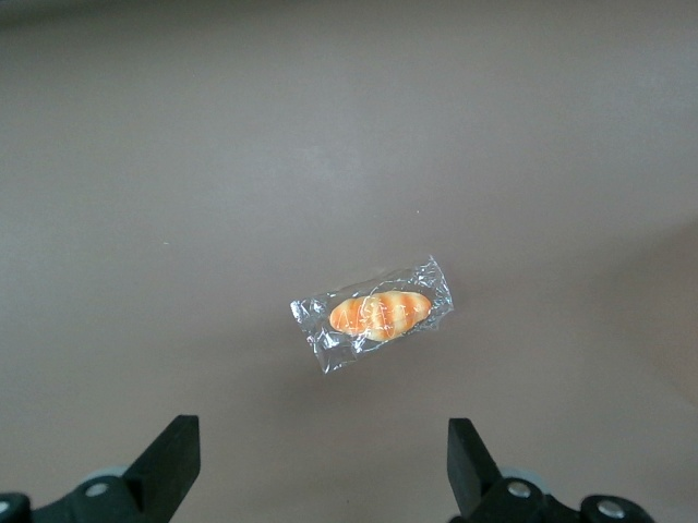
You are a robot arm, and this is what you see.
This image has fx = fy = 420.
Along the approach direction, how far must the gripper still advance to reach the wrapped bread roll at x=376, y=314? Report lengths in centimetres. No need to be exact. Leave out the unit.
38
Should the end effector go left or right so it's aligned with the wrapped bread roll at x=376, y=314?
right
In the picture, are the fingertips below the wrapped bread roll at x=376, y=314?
yes
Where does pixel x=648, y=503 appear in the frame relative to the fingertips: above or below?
below
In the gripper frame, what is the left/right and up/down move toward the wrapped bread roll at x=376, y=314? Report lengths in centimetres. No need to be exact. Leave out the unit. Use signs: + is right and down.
5, 7
